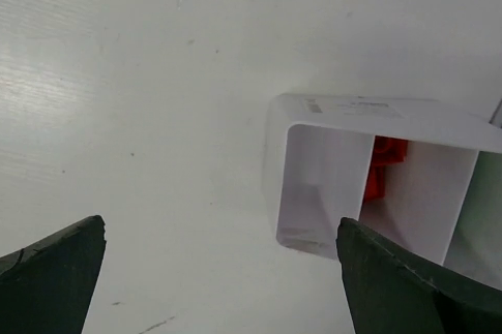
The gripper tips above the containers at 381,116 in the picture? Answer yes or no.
No
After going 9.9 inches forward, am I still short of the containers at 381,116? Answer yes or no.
No
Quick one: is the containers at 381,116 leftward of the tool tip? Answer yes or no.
No
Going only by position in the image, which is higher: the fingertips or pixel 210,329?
The fingertips
